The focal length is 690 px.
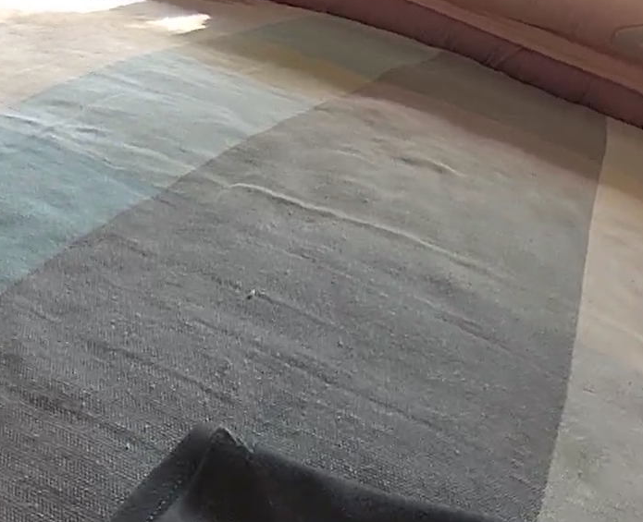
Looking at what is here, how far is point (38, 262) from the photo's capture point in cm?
30.5

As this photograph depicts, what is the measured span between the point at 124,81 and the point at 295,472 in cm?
42.6

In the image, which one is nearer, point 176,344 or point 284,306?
point 176,344

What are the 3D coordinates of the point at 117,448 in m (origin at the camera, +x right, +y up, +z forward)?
(-0.070, -0.060, 0.220)

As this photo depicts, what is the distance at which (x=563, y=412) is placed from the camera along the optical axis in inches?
10.97

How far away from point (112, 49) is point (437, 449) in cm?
52.7

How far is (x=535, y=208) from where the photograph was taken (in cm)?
47.8

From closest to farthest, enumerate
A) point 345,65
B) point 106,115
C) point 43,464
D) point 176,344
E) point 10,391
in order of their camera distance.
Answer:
1. point 43,464
2. point 10,391
3. point 176,344
4. point 106,115
5. point 345,65

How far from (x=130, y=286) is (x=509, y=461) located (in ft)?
0.58

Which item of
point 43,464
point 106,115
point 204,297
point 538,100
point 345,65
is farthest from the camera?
point 538,100

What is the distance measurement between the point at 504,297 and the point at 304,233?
0.11 metres

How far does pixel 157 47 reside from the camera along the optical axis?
0.65 m

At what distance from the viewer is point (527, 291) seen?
1.196 feet

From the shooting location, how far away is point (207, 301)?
0.30 meters

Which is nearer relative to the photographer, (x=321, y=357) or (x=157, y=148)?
(x=321, y=357)

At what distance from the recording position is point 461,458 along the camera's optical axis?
0.24m

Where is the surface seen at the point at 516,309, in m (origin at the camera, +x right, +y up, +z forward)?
(0.100, -0.023, 0.345)

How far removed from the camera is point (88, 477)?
0.681 feet

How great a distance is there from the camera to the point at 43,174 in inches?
14.99

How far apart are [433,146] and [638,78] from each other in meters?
0.45

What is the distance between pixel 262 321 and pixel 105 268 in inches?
3.16

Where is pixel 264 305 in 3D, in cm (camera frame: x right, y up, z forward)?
(-2.5, -1.9, 30.4)
